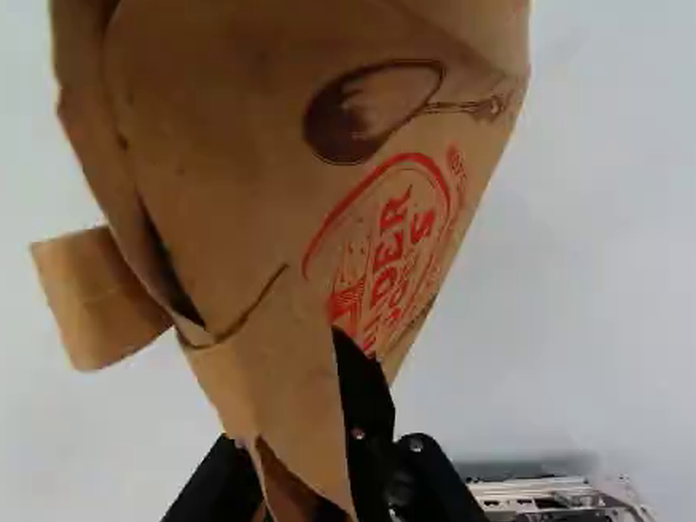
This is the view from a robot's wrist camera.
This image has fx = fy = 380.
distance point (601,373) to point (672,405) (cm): 13.7
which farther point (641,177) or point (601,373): point (601,373)
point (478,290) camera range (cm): 56.7
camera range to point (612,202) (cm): 52.7
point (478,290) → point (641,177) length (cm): 24.7
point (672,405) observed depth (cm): 61.2
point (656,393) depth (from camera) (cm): 60.6
